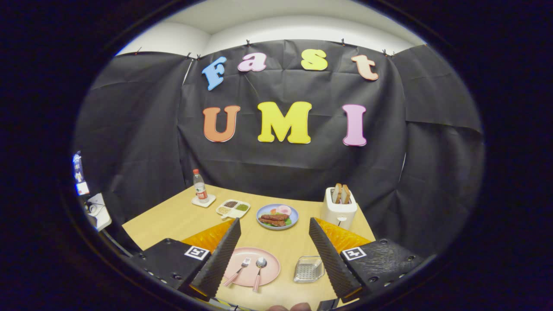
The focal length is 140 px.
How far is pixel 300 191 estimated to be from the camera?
853 mm

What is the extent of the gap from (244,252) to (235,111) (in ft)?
2.862

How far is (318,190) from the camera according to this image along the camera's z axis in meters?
0.829

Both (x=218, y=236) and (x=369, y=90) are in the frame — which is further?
(x=369, y=90)

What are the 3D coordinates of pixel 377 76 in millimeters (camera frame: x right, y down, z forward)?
(629, -605, 563)

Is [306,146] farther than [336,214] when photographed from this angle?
Yes

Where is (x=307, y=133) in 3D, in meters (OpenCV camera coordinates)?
(0.155, -0.162, 0.770)

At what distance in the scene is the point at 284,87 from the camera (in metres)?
0.729

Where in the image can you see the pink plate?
(268,276)

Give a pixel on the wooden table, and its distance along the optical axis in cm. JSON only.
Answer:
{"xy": [173, 220], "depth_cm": 42.2}

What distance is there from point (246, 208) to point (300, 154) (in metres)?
0.454

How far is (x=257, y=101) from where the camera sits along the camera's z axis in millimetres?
782

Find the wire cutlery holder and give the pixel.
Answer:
(309,269)

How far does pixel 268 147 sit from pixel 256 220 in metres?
0.477

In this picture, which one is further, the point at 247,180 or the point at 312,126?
the point at 247,180

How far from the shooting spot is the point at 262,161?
860mm

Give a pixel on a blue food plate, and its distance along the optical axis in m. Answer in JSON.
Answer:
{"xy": [293, 211], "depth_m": 0.632}

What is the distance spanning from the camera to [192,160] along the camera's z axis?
98.4cm

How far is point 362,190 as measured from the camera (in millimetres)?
765

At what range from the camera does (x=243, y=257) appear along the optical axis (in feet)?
1.070

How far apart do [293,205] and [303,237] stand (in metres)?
0.268
